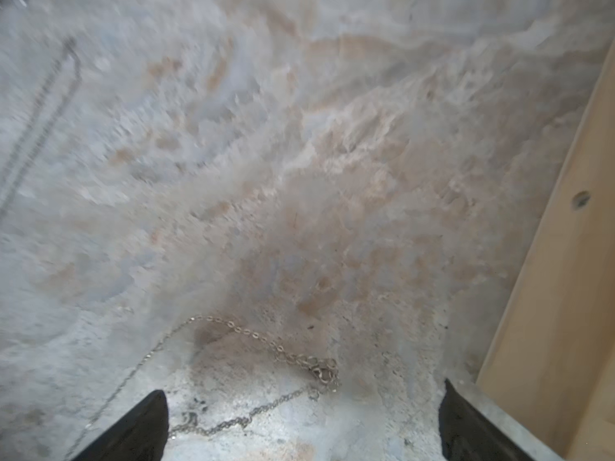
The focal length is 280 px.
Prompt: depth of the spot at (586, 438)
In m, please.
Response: Approximately 0.078 m

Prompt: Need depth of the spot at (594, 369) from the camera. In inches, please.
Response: Approximately 3.2 in

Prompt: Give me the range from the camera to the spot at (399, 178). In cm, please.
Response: Approximately 11.1 cm

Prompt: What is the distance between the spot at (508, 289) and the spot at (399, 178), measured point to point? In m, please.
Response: Approximately 0.062 m

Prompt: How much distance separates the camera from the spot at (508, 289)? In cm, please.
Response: Approximately 11.5 cm

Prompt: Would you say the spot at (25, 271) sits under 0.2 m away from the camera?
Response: Yes

